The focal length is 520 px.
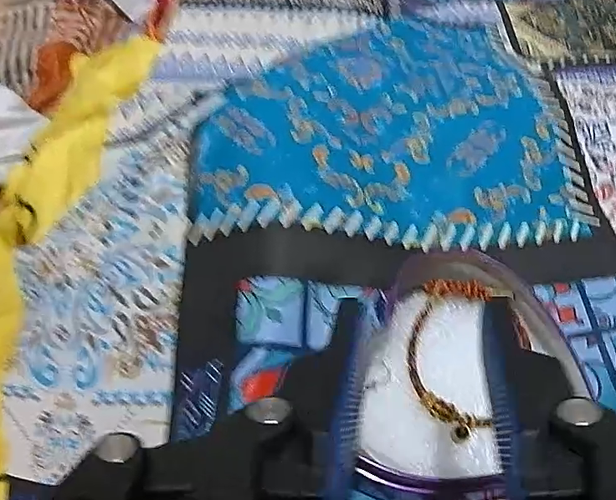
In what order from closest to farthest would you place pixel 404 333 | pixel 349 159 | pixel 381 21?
pixel 404 333 → pixel 349 159 → pixel 381 21

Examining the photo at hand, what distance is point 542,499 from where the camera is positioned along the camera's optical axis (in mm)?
62

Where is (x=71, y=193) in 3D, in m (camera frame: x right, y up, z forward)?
(-0.173, 0.035, 0.343)

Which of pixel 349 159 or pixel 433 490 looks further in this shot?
pixel 349 159

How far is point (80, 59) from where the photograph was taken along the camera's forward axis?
563mm

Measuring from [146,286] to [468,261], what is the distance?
0.154 m

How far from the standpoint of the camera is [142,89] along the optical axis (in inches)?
17.17

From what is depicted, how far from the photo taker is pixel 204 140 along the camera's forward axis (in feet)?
0.878

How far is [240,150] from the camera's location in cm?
26.0

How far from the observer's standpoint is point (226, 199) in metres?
0.251

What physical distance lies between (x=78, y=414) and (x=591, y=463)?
0.773 feet

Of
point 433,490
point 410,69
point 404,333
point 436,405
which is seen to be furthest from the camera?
point 410,69

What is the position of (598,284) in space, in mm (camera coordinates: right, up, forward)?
(141, -20, 225)

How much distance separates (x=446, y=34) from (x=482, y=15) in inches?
2.28

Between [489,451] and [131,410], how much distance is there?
0.156 meters

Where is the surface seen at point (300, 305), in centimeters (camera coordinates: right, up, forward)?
(-0.4, -2.3, 21.7)

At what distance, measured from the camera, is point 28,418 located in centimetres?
23.5

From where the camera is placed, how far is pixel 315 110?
0.283 m

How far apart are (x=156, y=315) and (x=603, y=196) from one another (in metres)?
0.252

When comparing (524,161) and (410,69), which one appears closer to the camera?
(524,161)

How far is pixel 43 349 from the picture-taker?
242 millimetres

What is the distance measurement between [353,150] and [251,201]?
67 mm
